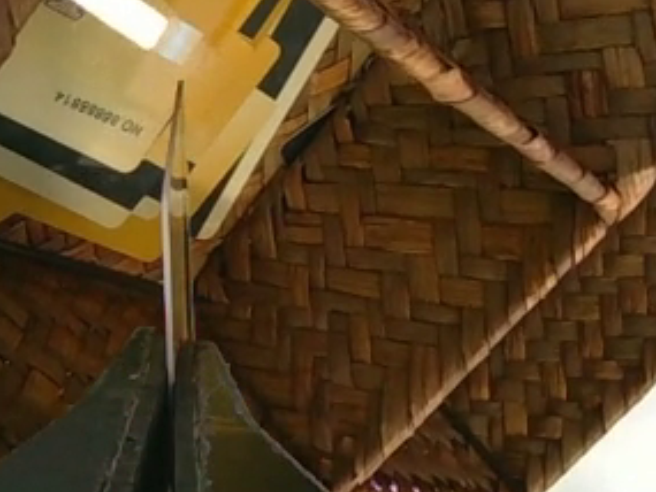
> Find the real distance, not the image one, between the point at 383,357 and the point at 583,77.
about 79 mm
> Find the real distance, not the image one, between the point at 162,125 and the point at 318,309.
about 65 mm
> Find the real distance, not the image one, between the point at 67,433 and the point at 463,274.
about 149 mm
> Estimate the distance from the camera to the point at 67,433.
about 99 mm
